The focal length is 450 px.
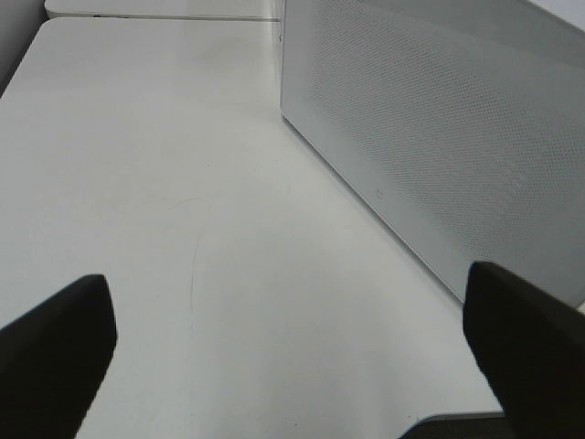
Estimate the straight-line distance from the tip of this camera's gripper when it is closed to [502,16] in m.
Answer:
0.225

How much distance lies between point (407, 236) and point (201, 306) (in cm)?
19.9

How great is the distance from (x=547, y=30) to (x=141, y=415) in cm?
35.7

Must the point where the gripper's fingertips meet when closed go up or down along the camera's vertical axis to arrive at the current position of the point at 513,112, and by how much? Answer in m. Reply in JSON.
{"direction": "up", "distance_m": 0.084}

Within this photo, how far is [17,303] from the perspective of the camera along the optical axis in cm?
38.2

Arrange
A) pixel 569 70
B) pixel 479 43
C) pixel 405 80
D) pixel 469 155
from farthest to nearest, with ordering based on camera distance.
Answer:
pixel 405 80
pixel 469 155
pixel 479 43
pixel 569 70

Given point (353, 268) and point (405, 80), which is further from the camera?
point (353, 268)

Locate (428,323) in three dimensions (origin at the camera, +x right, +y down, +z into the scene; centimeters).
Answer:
(11.8, 10.7, 39.1)

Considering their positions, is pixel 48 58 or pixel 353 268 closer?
pixel 353 268

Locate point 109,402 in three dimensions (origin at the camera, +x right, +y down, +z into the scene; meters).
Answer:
(-0.134, 0.150, 0.336)

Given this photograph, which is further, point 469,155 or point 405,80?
point 405,80

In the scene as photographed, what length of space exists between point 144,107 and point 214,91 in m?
0.088

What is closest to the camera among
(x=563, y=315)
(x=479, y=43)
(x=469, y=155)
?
(x=563, y=315)

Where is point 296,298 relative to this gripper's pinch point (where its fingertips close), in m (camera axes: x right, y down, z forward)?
(0.005, 0.056, 0.277)

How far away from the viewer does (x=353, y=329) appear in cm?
38.2

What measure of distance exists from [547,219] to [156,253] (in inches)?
12.47

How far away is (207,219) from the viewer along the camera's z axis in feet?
1.471

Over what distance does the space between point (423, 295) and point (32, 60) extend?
56.5 cm

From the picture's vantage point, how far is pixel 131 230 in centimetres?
43.5

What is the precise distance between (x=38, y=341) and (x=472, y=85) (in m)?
0.282

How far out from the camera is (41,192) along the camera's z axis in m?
0.458

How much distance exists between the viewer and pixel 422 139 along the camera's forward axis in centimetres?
35.1

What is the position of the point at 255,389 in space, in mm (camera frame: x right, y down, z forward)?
(-27, 145, 348)

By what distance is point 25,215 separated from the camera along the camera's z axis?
0.439m

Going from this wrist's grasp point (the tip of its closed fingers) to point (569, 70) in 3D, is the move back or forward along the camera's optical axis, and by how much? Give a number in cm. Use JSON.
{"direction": "forward", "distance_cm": 11.5}

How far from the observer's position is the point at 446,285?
40.5 cm

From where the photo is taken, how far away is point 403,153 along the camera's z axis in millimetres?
377
